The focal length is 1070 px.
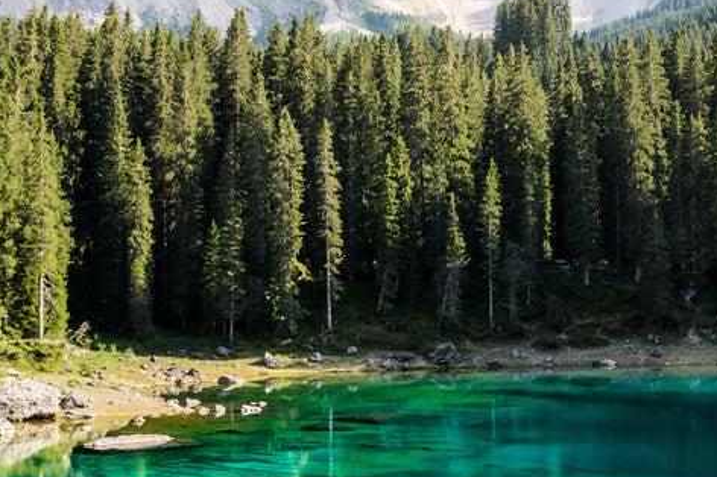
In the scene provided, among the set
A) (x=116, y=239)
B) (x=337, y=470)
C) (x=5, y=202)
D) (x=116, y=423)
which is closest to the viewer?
(x=337, y=470)

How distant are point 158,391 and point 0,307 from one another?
10.7 meters

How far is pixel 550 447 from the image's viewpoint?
49.5 m

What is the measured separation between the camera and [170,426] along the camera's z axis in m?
56.7

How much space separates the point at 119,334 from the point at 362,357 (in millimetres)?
17660

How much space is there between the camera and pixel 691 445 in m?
48.7

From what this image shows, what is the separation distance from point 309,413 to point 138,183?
28.5 m

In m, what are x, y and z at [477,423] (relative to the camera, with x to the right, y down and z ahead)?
(6.34, 9.63, 56.62)

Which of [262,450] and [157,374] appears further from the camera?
[157,374]

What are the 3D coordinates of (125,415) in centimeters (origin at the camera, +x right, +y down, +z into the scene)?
(-1260, 959, 6149)

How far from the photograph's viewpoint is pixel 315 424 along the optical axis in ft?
187

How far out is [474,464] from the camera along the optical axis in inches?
1825

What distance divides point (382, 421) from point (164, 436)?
37.3 ft

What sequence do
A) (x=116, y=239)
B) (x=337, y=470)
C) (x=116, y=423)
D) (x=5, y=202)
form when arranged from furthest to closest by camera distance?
(x=116, y=239) → (x=5, y=202) → (x=116, y=423) → (x=337, y=470)

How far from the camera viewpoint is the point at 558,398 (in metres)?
64.3

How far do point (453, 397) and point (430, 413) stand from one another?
612 centimetres

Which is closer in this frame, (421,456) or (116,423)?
(421,456)

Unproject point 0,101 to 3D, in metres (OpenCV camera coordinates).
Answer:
(-24.58, -9.66, 76.72)

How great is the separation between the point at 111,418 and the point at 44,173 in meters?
20.4

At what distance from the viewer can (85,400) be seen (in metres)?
62.0

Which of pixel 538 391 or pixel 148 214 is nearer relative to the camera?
pixel 538 391

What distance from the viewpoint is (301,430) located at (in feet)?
181

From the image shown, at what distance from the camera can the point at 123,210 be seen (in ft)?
268
